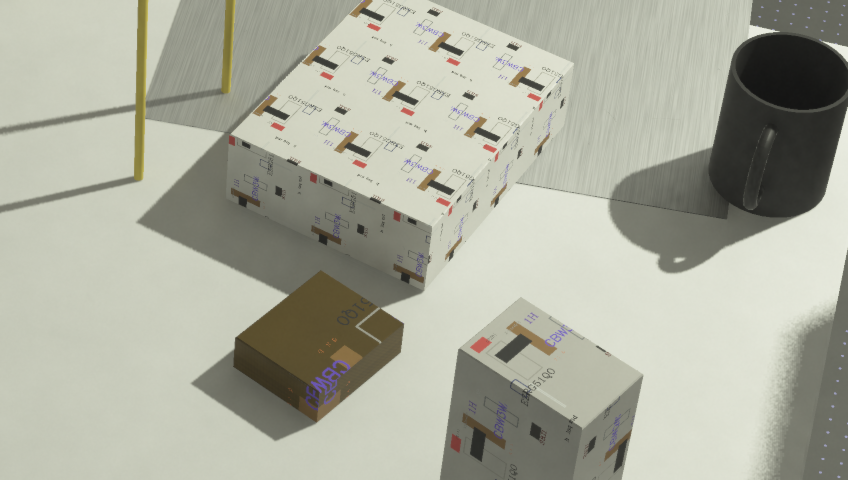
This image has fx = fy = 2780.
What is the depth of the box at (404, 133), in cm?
199.4
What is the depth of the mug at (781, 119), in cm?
201.4
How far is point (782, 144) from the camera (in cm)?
196.9
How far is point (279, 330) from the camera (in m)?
1.852
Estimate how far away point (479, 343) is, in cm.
168.9
